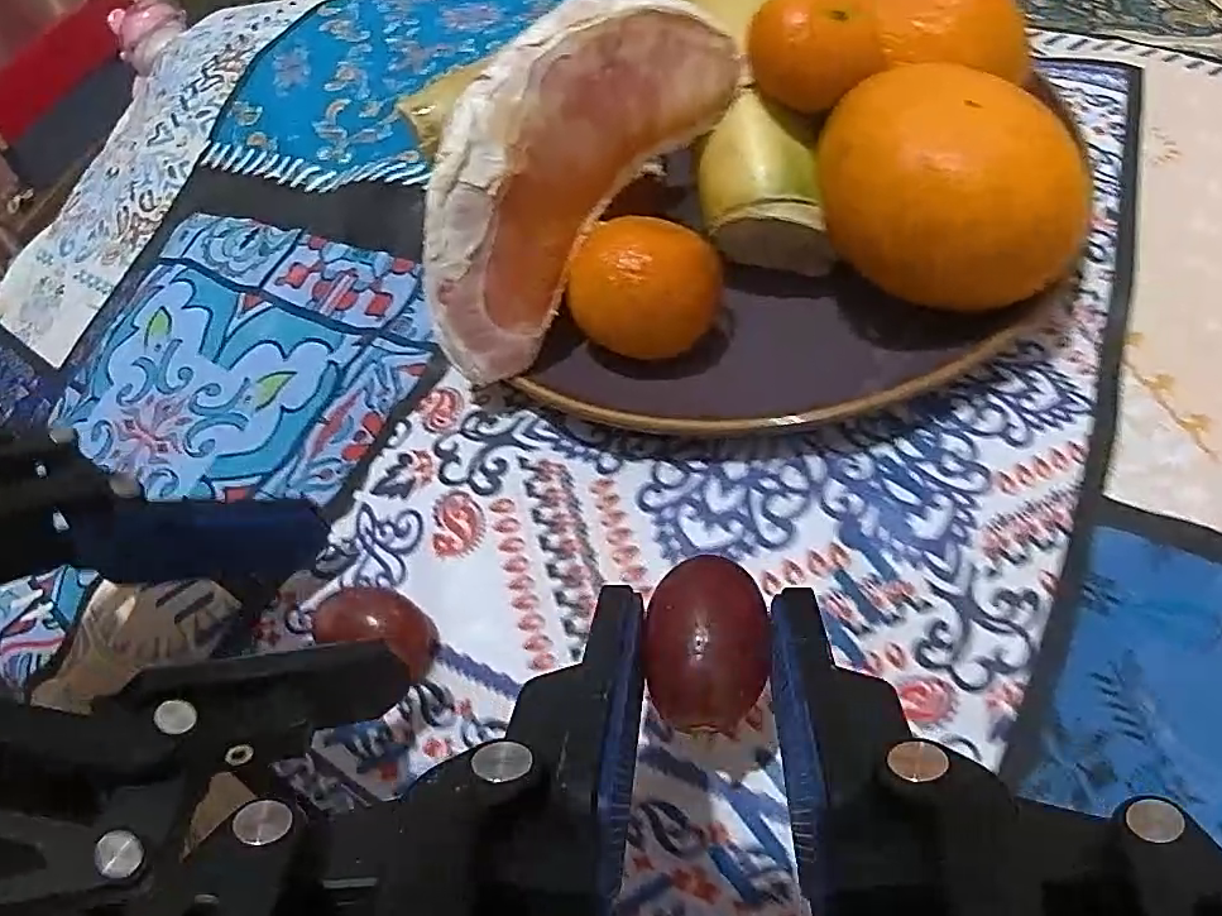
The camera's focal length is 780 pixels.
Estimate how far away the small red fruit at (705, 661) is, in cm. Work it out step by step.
True span ≈ 2.8 cm
Edges: (705, 556), (705, 730)
Span in pixels = 730 - 556 = 174 px
Depth = focal length · true span / span in pixels = 780 · 2.8 / 174 = 12.6 cm
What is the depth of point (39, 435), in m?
0.13
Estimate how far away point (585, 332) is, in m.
0.19
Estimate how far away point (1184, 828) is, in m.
0.06
